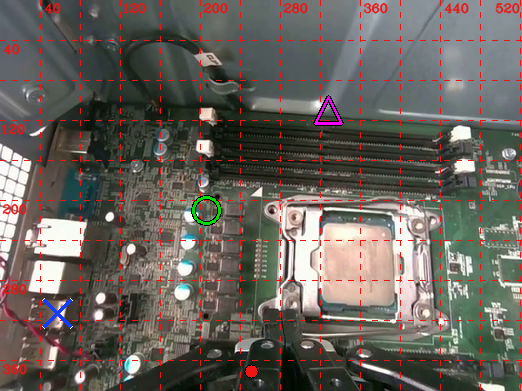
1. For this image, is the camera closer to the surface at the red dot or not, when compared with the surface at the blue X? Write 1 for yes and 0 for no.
1
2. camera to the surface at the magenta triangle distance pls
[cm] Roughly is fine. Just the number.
20
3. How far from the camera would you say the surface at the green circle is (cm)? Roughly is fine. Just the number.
19
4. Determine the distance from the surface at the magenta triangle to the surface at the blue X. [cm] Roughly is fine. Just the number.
18
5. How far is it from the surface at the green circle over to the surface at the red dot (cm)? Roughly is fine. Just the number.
11
